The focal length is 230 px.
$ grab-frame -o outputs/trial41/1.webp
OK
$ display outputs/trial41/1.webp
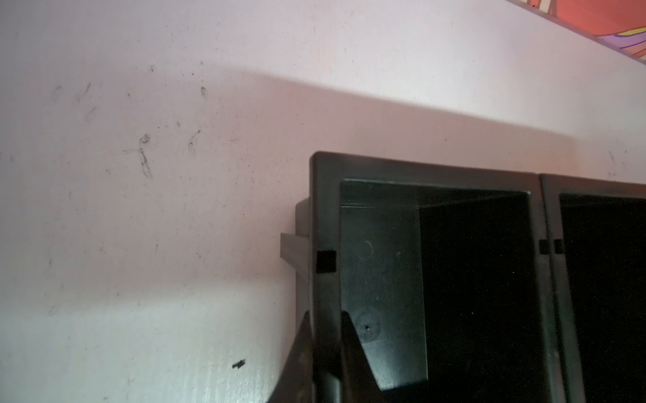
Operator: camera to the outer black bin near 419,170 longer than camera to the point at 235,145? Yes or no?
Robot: No.
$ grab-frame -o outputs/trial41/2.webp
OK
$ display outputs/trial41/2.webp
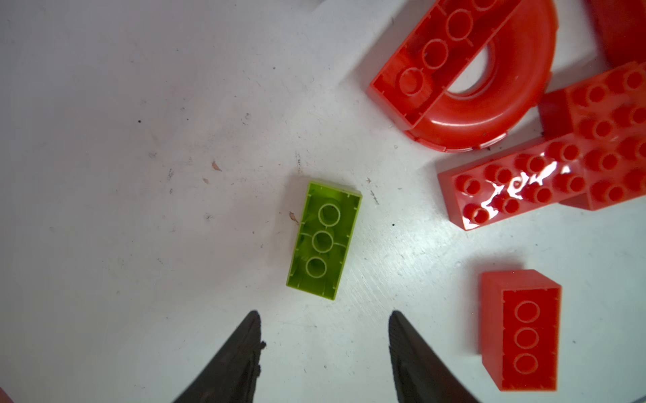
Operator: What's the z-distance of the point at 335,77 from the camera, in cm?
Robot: 13.7
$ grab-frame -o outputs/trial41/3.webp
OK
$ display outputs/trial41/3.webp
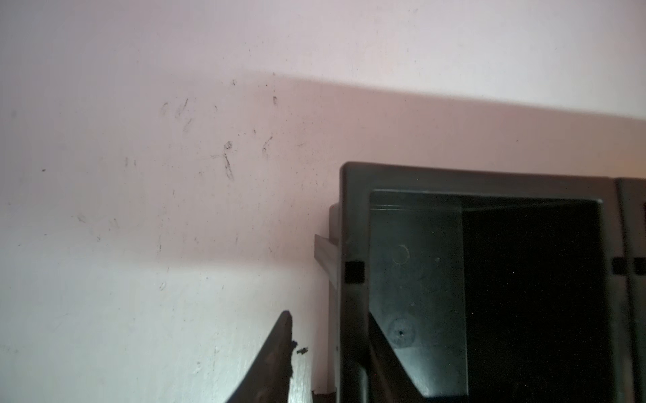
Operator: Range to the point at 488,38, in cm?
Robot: 18.6
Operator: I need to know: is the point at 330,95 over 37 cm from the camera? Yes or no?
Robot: No.
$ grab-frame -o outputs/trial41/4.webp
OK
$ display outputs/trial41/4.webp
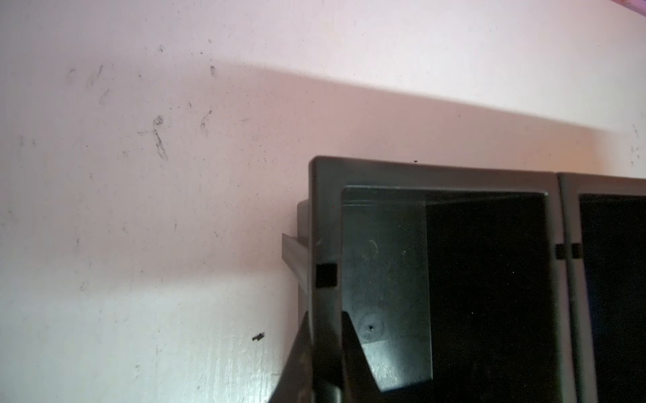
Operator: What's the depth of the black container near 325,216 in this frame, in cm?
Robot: 7.3
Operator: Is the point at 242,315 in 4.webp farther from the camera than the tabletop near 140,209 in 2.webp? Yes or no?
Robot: No.
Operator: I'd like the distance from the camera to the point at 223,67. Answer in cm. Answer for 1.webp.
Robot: 14.6
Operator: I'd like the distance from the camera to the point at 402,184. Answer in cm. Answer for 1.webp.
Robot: 9.4
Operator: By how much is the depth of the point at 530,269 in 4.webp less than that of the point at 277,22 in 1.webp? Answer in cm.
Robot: 4.6
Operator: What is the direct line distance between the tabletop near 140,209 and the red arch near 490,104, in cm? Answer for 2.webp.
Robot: 23.6
